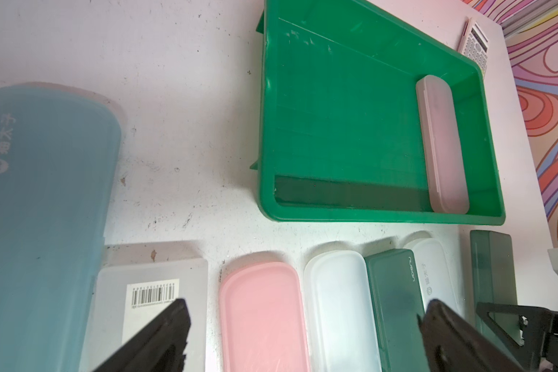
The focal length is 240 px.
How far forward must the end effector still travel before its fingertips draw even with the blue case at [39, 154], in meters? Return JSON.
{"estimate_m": 0.090}
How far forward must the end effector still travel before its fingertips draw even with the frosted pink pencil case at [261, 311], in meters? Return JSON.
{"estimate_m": 0.082}
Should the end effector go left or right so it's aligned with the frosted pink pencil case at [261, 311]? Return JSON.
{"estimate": "left"}
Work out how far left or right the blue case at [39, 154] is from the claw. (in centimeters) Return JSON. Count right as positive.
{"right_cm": -17.9}
